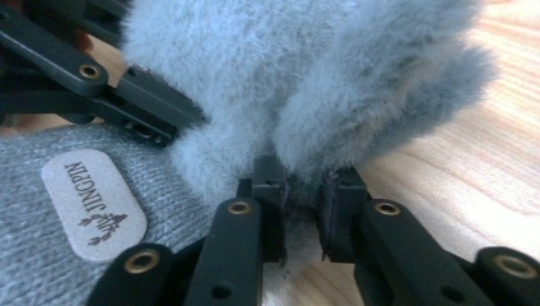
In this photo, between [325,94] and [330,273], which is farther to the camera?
[330,273]

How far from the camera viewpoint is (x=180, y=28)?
0.09 meters

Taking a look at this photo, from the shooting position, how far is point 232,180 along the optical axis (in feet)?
0.33

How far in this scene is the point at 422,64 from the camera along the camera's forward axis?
7.2 cm

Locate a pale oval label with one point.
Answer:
[92, 204]

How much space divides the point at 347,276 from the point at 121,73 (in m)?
0.16

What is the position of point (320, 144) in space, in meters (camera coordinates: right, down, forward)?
(0.016, -0.003, 0.085)

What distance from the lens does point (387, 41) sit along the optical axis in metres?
0.07

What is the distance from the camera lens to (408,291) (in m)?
0.05

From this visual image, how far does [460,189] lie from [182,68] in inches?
4.56

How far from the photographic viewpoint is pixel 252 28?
0.309ft

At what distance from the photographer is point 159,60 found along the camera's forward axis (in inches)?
3.64

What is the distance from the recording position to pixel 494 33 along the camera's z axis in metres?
0.13

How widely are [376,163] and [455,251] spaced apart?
0.04 metres

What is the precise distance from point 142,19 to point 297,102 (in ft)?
0.19

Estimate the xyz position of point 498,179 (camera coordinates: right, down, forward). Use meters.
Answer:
(0.092, 0.010, 0.109)
